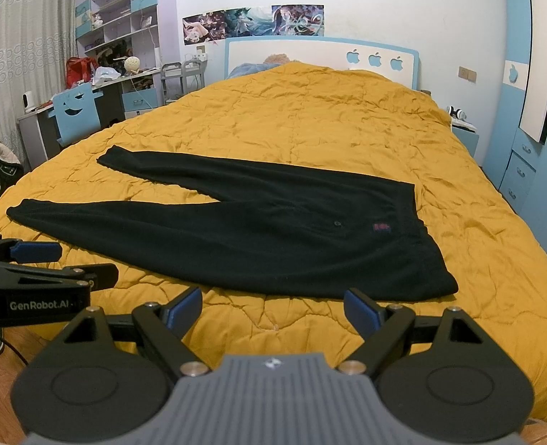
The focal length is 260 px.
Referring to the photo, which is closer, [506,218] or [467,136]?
[506,218]

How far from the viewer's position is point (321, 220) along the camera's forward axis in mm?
425

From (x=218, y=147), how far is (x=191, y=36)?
1.971 m

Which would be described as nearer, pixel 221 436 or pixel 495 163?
pixel 221 436

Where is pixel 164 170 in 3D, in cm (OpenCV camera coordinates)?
(-26.0, -12.6, 59.7)

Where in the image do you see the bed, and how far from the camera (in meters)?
[313,129], 0.905 meters

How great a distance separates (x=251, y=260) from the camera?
1.135 feet

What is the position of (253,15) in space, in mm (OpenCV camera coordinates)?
(-163, -1694, 1716)

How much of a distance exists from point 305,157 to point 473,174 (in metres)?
0.566

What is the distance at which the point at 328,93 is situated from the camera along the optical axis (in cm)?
134.7

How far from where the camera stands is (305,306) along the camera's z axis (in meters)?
0.283

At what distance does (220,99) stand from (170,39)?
4.537 ft

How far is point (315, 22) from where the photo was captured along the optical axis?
1646mm

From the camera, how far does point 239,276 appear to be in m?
0.314

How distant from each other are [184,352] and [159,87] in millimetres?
2293

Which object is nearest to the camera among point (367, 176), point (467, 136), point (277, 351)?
point (277, 351)

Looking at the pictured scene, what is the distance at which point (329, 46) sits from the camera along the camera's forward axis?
1.708m

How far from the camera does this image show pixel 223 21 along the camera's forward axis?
1793 mm
